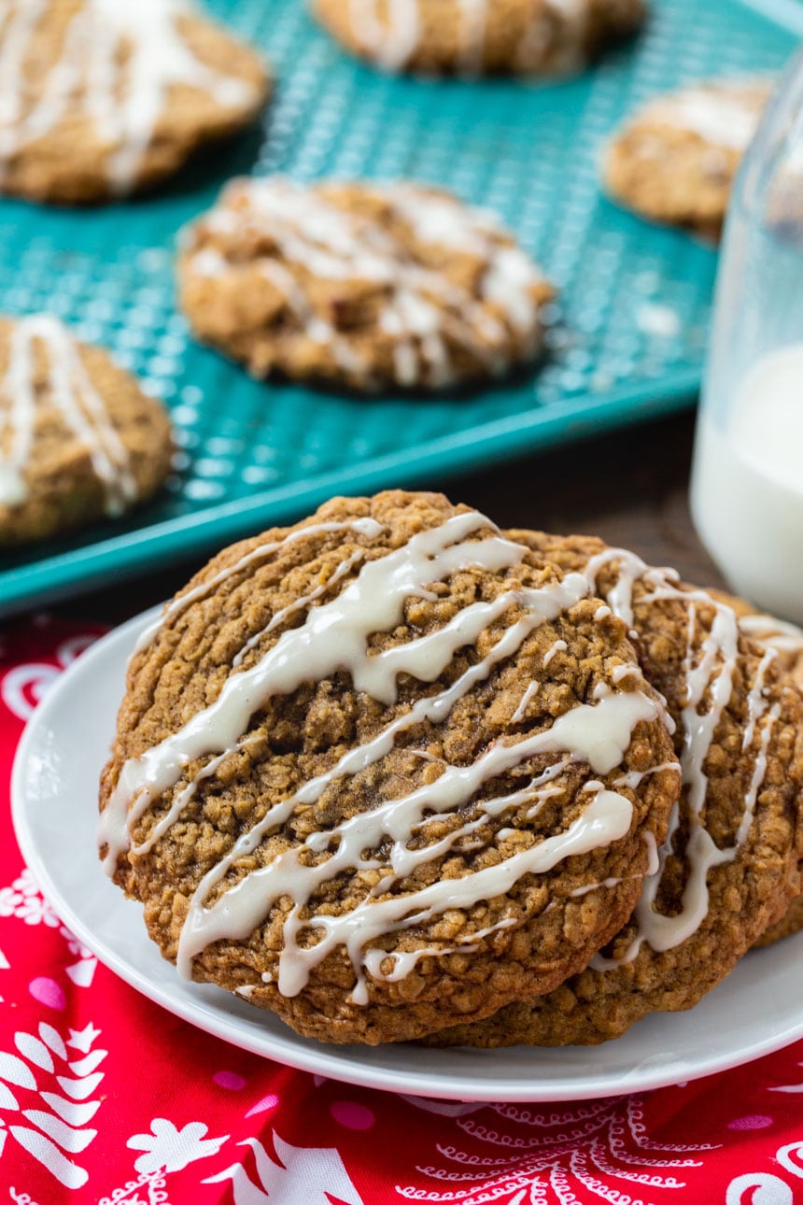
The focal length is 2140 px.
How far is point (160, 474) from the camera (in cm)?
48.2
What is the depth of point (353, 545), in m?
0.355
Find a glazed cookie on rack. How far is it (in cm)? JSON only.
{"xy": [383, 772], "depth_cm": 33.8}
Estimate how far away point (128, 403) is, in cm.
49.3
